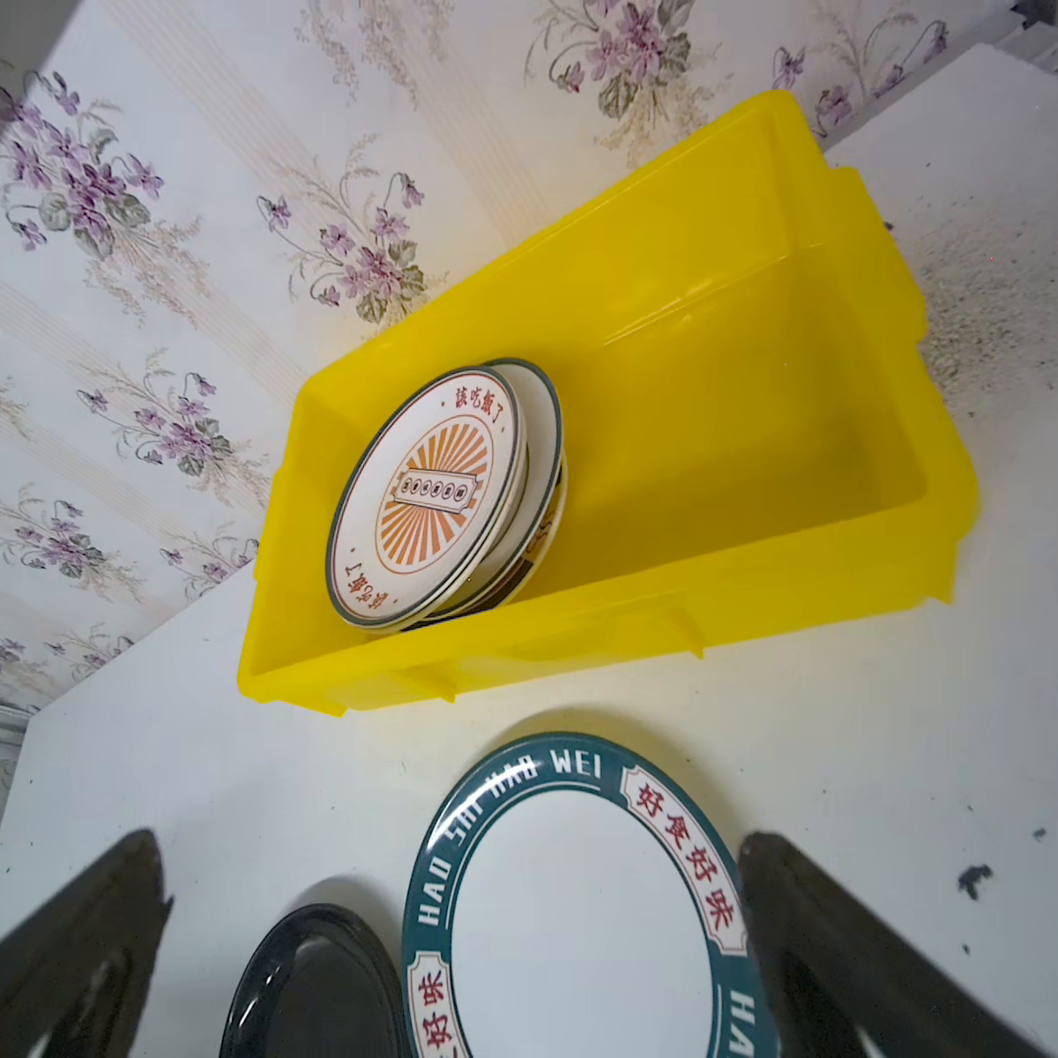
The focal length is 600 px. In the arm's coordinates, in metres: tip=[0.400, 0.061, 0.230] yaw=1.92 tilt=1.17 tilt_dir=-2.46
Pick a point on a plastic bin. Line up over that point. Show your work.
Plastic bin: pixel (713, 306)
Spot straight below the gripper: (764, 911)
Gap right in the picture ≈ 0.060 m (measured in the arm's xy plane; from this camera angle, the point appears left of the landing spot)
Gap up in the picture ≈ 0.307 m
Picture right, in the arm's axes = (cos(yaw), sin(yaw)) = (cos(1.92), sin(1.92)) = (-0.342, 0.940)
Picture up, in the arm's axes = (-sin(yaw), cos(yaw)) = (-0.940, -0.342)
Move = gap right × picture right + gap up × picture up = 0.060 × (-0.342, 0.940) + 0.307 × (-0.940, -0.342) = (-0.309, -0.049) m
Goal = tip + move = (0.400, 0.061) + (-0.309, -0.049) = (0.091, 0.012) m
Distance to move = √((-0.309)² + (-0.049)²) = 0.313 m
Lined up to begin with (within 0.02 m)? 0.313 ≥ 0.02, so no
